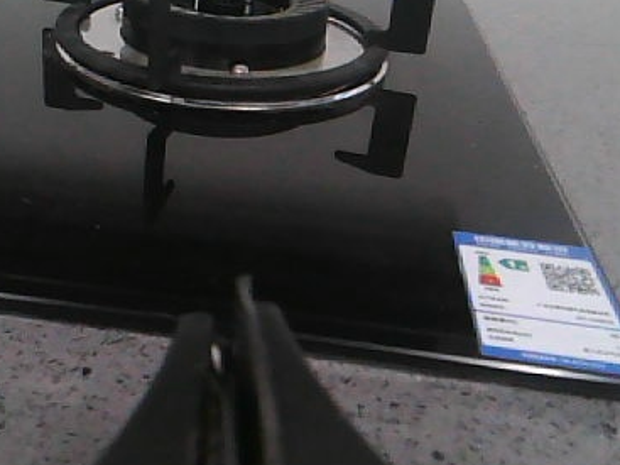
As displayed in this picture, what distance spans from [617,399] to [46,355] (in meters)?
0.16

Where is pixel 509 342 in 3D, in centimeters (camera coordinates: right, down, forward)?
(5.6, 3.1, 25.1)

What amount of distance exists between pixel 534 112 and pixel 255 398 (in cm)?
36.9

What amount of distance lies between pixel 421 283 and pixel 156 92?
163 mm

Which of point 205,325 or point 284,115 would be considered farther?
point 284,115

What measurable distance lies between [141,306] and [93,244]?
36 mm

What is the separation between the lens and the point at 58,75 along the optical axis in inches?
15.17

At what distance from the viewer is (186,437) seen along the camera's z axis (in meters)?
0.08

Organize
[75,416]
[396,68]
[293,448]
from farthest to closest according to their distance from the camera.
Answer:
1. [396,68]
2. [75,416]
3. [293,448]

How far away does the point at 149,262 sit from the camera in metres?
0.26

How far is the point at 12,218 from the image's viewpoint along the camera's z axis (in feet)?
0.89

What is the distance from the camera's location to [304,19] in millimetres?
405

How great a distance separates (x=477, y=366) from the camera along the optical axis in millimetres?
242

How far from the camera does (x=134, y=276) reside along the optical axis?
0.25 m

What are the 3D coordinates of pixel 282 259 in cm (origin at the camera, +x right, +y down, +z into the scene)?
(-0.9, 0.9, 27.3)

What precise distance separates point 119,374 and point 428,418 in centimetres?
8.2

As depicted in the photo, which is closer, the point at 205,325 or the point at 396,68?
the point at 205,325

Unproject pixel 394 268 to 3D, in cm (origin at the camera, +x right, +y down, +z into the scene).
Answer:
(2.7, 1.1, 27.7)

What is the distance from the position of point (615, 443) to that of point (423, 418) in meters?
0.05

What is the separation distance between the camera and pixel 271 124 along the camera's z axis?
1.195 ft

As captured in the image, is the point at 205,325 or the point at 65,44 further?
the point at 65,44

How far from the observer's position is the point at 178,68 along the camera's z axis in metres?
0.37

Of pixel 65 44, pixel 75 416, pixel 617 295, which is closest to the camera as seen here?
pixel 75 416
